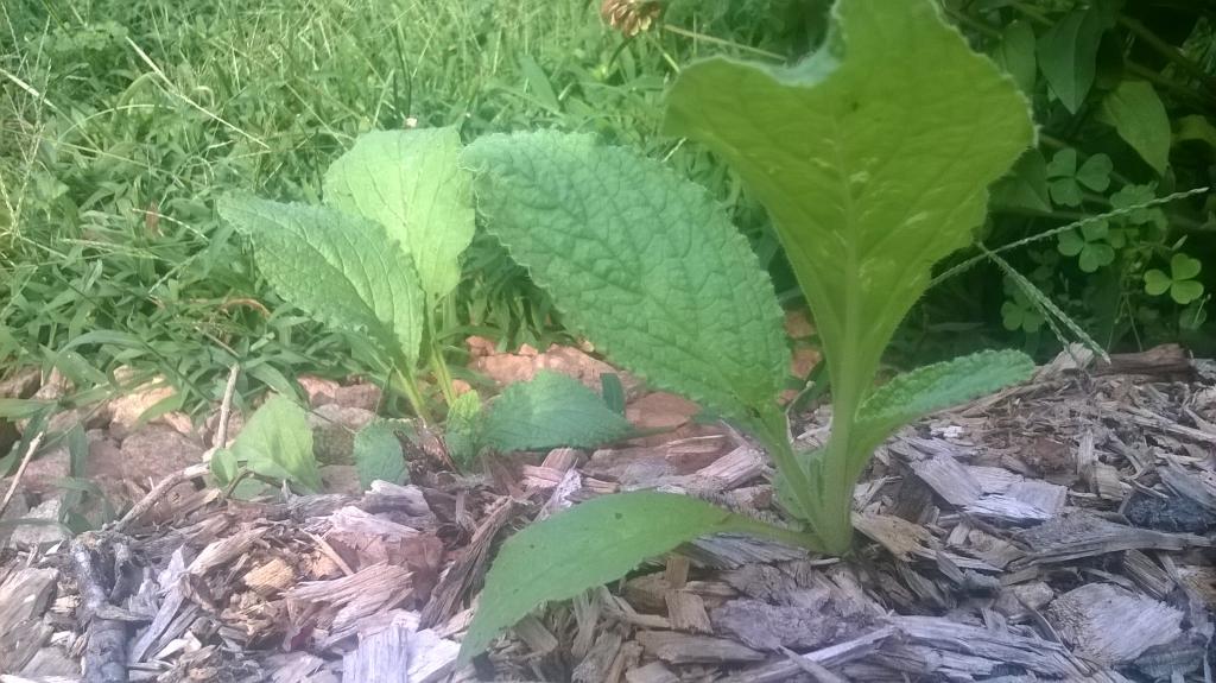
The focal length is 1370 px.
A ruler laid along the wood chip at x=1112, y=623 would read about 0.045 m.
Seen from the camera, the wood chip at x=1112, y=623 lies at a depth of 0.459 m.
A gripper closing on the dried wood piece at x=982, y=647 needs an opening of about 0.015 m.
